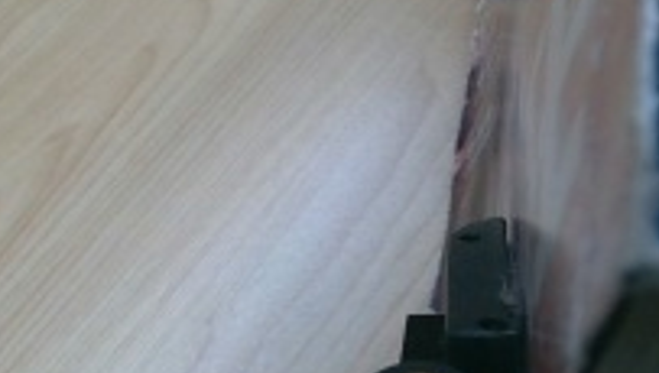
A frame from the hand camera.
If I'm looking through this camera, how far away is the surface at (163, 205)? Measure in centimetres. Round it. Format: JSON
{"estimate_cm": 26}

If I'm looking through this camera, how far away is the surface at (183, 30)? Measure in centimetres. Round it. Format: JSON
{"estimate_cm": 31}

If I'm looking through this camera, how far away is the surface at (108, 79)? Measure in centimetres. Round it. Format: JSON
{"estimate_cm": 29}

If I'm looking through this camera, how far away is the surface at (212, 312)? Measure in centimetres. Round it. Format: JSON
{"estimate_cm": 24}

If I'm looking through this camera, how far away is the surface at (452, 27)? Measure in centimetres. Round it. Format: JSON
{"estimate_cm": 30}

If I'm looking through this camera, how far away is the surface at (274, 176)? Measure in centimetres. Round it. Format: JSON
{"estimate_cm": 26}

